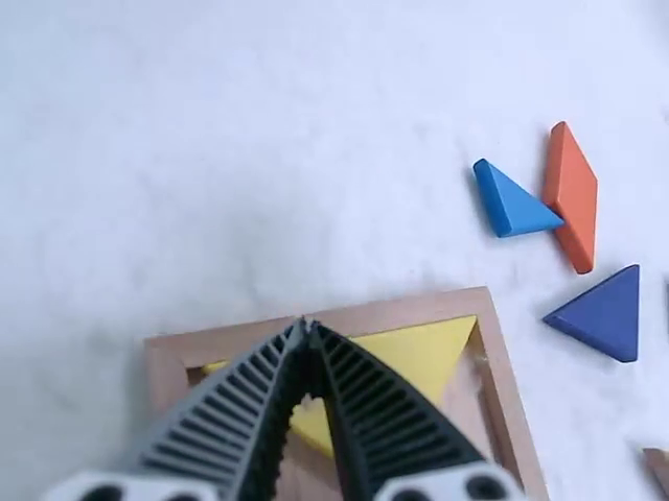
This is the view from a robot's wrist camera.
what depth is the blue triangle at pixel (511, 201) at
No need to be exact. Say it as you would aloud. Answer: One hundred seventy-eight millimetres.
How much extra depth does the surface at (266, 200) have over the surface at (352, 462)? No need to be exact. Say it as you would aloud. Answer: Fifty-nine millimetres.
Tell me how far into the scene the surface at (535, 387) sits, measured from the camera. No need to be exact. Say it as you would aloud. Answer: One hundred seventy-one millimetres.
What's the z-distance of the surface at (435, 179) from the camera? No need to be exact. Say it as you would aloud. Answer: One hundred seventy-five millimetres.
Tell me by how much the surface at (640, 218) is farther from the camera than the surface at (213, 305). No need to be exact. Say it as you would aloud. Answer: Eighty-two millimetres.
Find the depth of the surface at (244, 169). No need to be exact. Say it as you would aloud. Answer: One hundred forty-eight millimetres.
